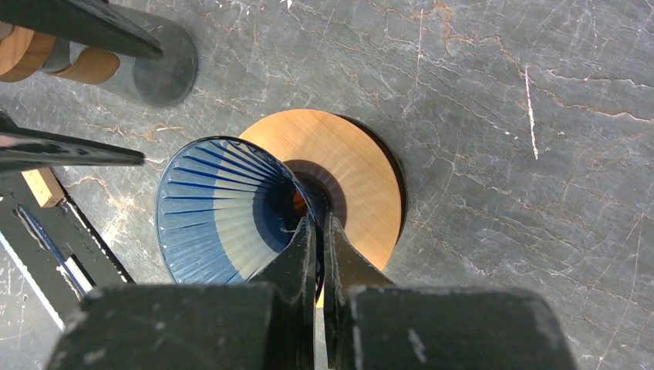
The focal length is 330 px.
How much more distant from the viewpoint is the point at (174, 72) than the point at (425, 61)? By about 0.072 m.
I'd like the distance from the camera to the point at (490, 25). Looks like 0.247 m.
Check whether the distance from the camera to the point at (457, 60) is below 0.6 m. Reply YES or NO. YES.
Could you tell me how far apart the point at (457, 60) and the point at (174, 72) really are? ~0.267 m
